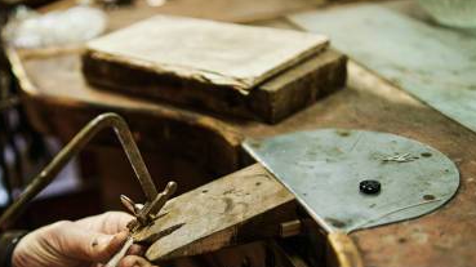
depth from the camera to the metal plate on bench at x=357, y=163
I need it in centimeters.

Around 86.7 centimeters.

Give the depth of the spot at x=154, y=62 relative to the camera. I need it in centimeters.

100.8 centimeters, roughly.

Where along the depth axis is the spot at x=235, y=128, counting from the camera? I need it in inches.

I'd estimate 37.4 inches.

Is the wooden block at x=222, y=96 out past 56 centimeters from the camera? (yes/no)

Yes

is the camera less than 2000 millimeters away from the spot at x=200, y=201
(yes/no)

Yes

